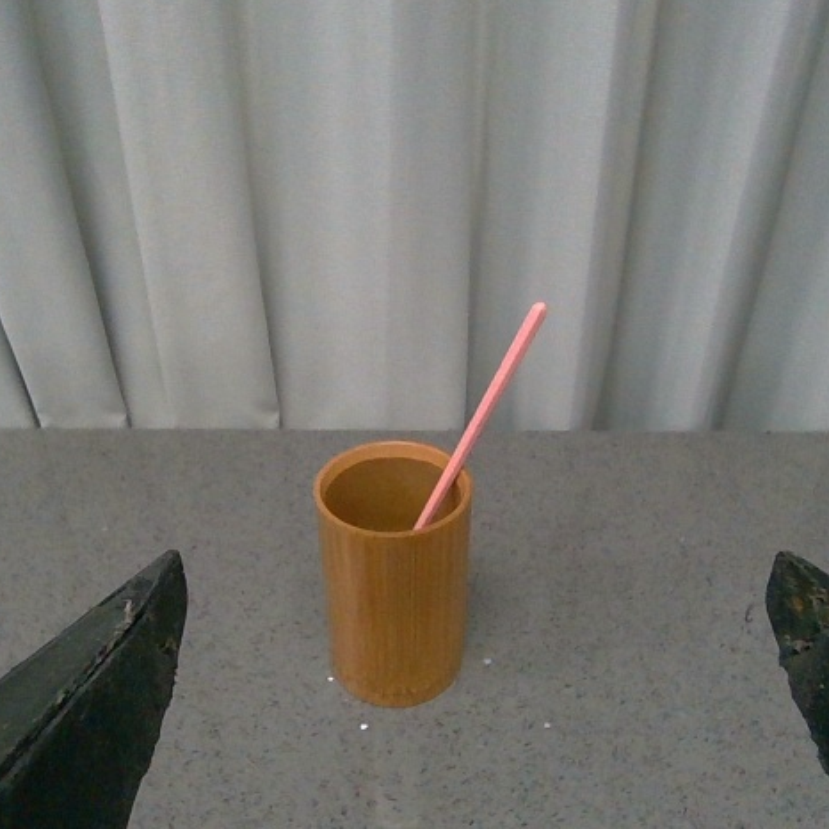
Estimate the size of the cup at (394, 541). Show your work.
True span ~ 14.9 cm
Edge pixels: (394, 442), (394, 705)
Apparent span = 705 - 442 = 263 px
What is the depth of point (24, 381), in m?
0.636
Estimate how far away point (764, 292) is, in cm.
65.2
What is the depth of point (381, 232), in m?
0.556
